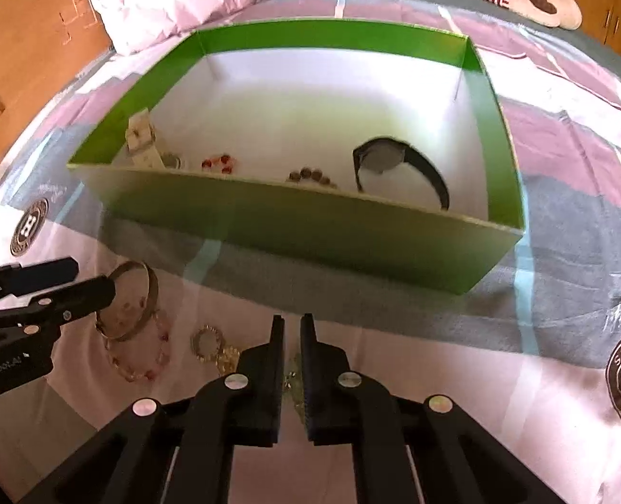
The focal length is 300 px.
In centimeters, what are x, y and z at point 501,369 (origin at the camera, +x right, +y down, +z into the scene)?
(11.0, 6.7, 13.3)

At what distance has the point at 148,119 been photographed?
179mm

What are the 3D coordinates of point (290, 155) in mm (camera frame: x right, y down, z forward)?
(-15, -75, 219)

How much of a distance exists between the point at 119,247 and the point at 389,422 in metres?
0.222

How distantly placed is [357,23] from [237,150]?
0.520ft

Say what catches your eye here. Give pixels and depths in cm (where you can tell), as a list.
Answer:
- metal bangle (132, 300)
- black watch (397, 167): 19.3 cm
- small sparkly ring (205, 342)
- pink bead bracelet (138, 362)
- green box (296, 234): 15.0 cm

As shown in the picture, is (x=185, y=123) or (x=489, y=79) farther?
(x=185, y=123)

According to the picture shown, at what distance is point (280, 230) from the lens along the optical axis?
5.91 inches

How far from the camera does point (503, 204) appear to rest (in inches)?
4.63

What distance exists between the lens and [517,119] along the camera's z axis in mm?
224

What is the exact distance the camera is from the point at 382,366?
14.4cm

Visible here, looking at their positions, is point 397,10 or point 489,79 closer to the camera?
point 489,79

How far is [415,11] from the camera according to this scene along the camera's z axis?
378 mm

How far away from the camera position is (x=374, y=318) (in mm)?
157

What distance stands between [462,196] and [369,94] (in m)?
0.137

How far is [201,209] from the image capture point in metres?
0.153

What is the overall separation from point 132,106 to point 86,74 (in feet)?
1.651

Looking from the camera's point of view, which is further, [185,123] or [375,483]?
[185,123]
